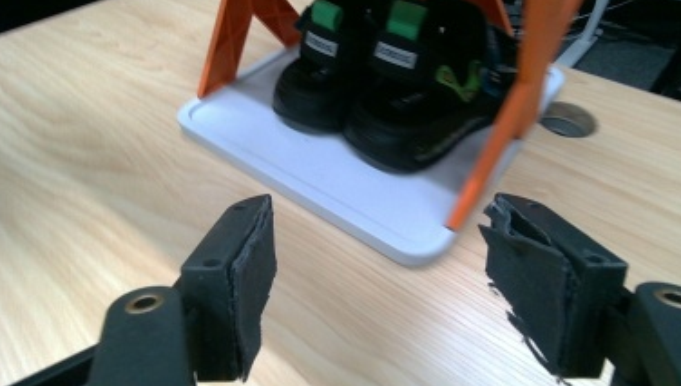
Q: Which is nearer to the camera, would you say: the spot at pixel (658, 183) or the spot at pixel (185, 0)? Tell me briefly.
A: The spot at pixel (658, 183), it seems.
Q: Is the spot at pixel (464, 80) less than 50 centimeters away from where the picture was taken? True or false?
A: true
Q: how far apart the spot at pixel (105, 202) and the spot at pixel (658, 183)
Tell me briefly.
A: Roughly 39.0 centimeters in a straight line.
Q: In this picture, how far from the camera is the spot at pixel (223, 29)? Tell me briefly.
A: Approximately 32.2 centimeters.
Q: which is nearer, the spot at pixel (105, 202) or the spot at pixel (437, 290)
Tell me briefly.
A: I'd say the spot at pixel (437, 290).
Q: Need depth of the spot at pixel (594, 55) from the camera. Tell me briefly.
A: The camera is 168.0 centimeters from the spot at pixel (594, 55).
